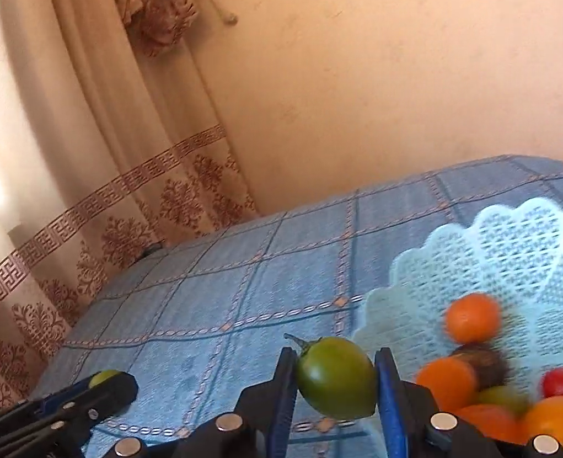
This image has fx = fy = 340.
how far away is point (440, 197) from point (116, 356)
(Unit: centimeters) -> 46.6cm
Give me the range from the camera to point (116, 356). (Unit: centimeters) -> 38.2cm
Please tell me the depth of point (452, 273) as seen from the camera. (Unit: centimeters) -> 23.1cm
